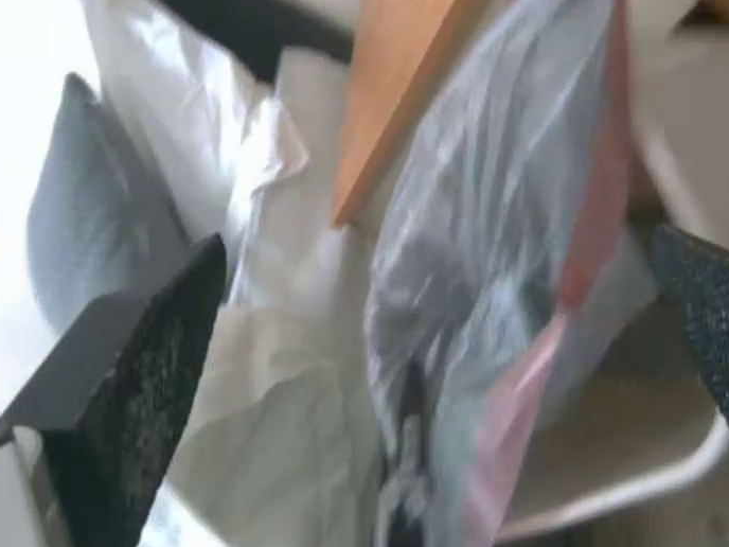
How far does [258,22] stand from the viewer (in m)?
0.805

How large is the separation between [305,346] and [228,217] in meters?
0.255

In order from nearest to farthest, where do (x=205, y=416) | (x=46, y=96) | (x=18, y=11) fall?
1. (x=205, y=416)
2. (x=18, y=11)
3. (x=46, y=96)

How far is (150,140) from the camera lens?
0.757 meters

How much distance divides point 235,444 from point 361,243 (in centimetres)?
28.1

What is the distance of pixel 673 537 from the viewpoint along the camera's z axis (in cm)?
60.0

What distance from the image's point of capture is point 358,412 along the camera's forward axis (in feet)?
2.029

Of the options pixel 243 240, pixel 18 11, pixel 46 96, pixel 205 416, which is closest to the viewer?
pixel 205 416

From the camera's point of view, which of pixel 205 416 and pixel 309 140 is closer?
pixel 205 416

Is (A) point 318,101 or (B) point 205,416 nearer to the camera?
(B) point 205,416

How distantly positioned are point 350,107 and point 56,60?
596 millimetres

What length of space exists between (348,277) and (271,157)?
6.28 inches

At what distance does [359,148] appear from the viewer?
1.874ft

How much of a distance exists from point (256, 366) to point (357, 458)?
15.1cm

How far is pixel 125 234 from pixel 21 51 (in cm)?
44.9

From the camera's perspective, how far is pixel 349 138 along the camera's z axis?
64.9cm

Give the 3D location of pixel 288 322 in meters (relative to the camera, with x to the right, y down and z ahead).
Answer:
(-0.083, 0.040, 0.578)

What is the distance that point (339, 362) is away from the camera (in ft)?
2.059

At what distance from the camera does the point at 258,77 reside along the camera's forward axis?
81.2cm

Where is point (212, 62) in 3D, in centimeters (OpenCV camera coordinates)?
(-21.9, -23.0, 74.2)

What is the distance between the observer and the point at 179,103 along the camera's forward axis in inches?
29.54

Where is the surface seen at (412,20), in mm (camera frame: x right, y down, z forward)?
(46, -181, 477)

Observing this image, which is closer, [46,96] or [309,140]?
[309,140]
